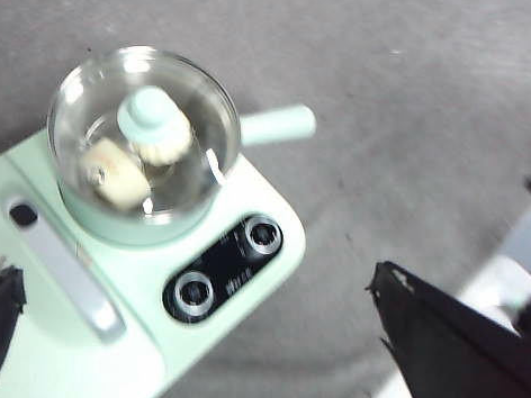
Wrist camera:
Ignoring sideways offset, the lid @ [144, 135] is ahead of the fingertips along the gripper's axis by 0.265 m.
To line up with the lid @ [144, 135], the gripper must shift left.
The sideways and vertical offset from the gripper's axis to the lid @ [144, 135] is 0.043 m left and 0.049 m down.
